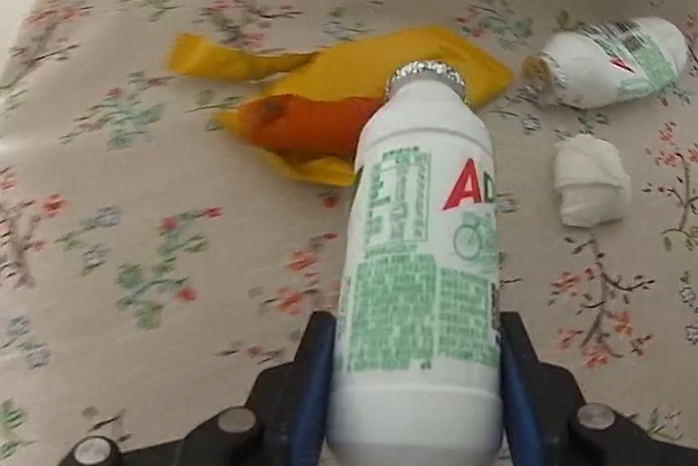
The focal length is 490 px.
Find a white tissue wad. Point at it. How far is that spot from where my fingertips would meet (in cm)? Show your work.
Where the fingertips would meet: pixel (413, 332), depth: about 13.1 cm
White tissue wad: pixel (590, 179), depth: about 19.6 cm
Ahead = object depth - fingertip depth = 19.6 - 13.1 = 6.5 cm
Right of the fingertips: about 7.4 cm
Down from the fingertips: about -4.5 cm
Distance = sqrt(ahead^2 + right^2 + down^2) = sqrt(6.5^2 + 7.4^2 + (-4.5)^2) = 10.8 cm
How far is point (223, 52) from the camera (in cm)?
19.6
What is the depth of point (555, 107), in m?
0.24
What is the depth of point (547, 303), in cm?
18.7
